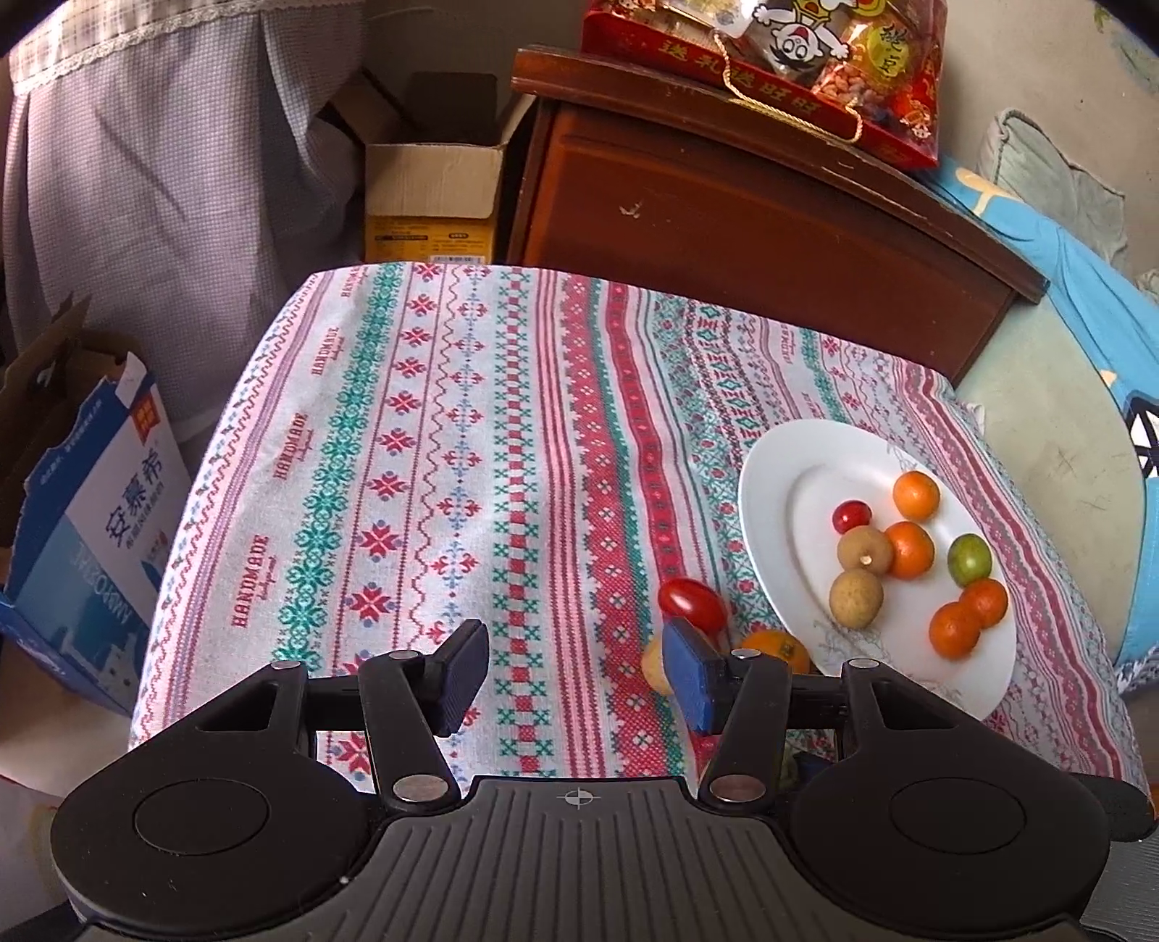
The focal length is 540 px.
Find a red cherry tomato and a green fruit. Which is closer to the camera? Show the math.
Red cherry tomato: pixel (681, 596), depth ≈ 20.9 cm
Green fruit: pixel (971, 561), depth ≈ 25.5 cm
Depths: 20.9 < 25.5
Closer: red cherry tomato
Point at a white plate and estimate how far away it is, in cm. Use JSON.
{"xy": [810, 466], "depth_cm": 29.5}
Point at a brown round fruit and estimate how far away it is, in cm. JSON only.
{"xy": [863, 548], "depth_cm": 24.0}
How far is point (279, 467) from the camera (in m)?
0.21
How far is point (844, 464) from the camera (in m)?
0.31
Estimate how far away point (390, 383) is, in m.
0.27
